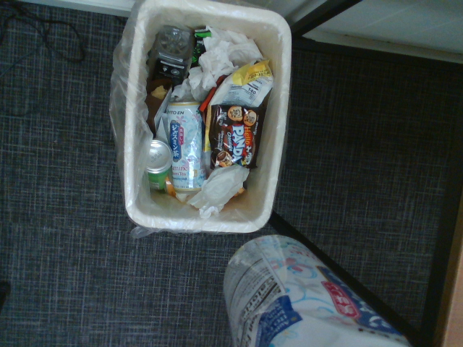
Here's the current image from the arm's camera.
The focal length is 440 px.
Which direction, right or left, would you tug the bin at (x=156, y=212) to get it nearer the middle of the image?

Right.

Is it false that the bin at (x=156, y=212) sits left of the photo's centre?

No.

